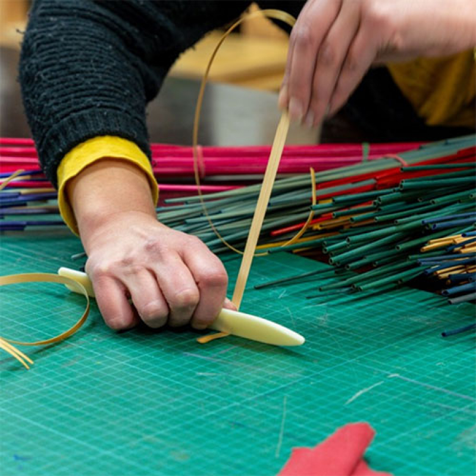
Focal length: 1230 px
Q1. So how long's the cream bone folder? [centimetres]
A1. 19.2 centimeters

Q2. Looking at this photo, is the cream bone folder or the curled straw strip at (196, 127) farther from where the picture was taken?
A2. The curled straw strip

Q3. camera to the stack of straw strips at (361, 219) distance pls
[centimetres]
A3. 104.9 centimeters

